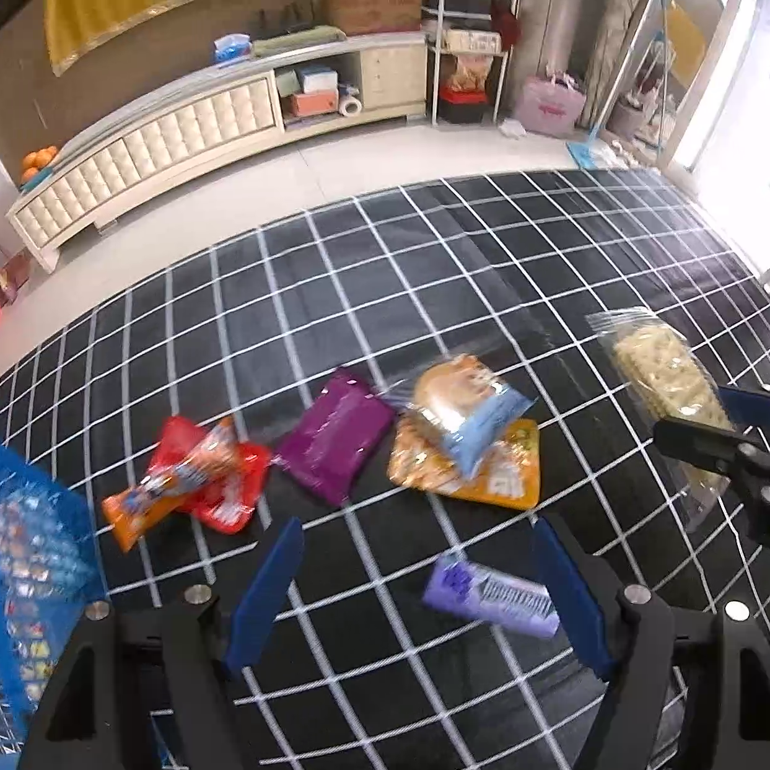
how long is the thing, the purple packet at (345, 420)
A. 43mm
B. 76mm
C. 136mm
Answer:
B. 76mm
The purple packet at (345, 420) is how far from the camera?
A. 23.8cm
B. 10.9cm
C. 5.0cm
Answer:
A. 23.8cm
